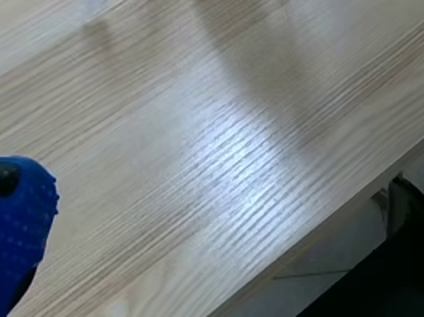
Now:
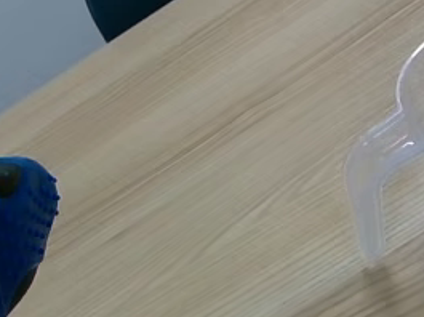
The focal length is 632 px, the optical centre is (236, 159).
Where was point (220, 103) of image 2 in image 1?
out of view
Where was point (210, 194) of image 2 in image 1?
out of view
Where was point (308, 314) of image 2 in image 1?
[31, 64]
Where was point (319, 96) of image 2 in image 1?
out of view
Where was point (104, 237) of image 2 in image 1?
out of view
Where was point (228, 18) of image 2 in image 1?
out of view
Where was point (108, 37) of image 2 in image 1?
out of view
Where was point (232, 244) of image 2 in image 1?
out of view
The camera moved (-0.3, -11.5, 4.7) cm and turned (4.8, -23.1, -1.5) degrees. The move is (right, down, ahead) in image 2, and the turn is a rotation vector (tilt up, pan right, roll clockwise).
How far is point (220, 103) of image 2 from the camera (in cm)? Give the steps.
Same point in image 1: out of view, so can't triangulate
Depth ≈ 51.5 cm
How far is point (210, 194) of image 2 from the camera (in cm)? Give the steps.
Same point in image 1: out of view, so can't triangulate
Depth ≈ 45.4 cm
